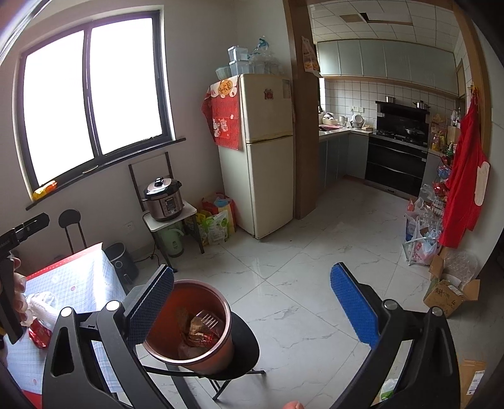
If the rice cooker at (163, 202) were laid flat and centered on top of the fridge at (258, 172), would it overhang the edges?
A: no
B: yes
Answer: A
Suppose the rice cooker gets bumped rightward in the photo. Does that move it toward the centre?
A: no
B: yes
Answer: B
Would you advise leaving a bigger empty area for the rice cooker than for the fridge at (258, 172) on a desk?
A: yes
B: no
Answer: B
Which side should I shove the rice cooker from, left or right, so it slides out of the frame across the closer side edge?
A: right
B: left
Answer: A
